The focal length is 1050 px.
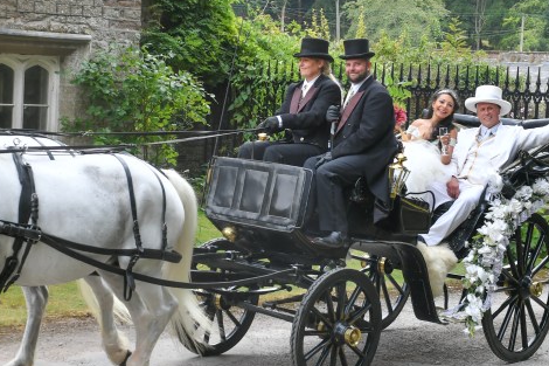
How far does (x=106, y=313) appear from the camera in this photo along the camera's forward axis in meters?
7.35

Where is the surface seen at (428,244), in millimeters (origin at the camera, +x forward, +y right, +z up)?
(8349, 1202, -487)

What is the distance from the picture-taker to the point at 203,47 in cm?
1715

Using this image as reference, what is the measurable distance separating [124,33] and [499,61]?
2417 cm

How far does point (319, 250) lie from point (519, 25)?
2805 inches

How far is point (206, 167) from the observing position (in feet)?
57.5

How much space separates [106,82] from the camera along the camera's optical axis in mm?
13917

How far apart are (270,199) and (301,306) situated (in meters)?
0.86

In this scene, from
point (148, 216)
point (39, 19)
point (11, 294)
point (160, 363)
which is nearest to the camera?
point (148, 216)

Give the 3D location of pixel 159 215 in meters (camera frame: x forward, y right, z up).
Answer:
(6.92, -0.76, -0.22)

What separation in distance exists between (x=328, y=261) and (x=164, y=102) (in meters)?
7.29

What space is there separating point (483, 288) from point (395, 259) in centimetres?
77

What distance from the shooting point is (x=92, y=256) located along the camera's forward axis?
6.64m

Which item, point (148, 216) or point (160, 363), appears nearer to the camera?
point (148, 216)

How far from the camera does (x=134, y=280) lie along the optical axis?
678cm

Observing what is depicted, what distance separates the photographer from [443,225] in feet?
27.7

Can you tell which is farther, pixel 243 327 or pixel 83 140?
pixel 83 140

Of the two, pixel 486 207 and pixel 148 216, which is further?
pixel 486 207

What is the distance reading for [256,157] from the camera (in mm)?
8053

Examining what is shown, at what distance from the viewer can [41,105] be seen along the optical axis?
45.9 feet

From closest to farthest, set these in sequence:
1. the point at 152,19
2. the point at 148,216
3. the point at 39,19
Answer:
the point at 148,216, the point at 39,19, the point at 152,19

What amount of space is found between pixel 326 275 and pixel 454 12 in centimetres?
7275

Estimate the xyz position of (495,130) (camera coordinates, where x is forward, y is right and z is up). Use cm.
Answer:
(885, 183, 43)
